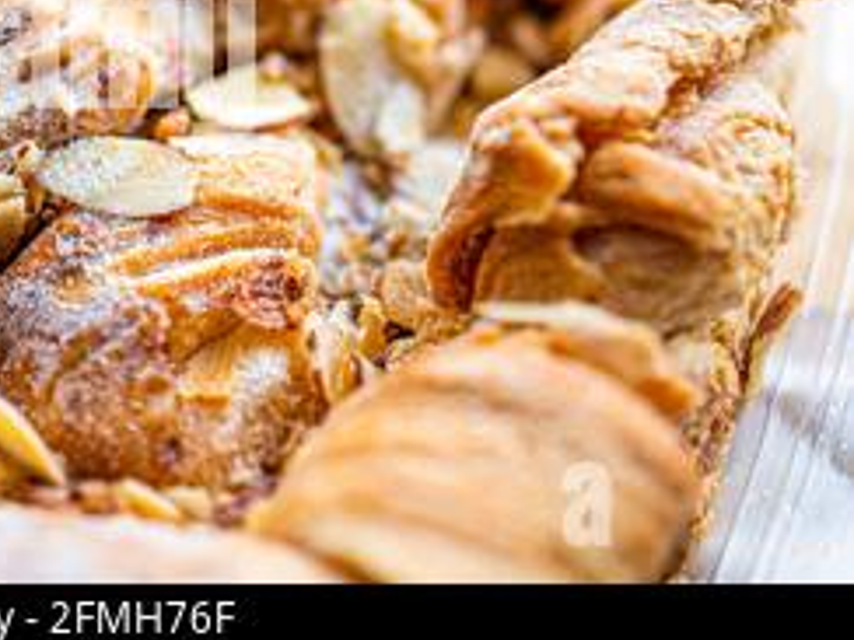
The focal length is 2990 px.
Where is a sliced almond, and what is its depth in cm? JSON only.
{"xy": [369, 82], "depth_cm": 28.0}
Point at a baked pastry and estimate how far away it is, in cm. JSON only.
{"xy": [85, 131], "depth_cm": 25.8}
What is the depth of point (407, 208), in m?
0.272
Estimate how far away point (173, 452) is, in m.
0.236
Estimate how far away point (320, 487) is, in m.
0.226
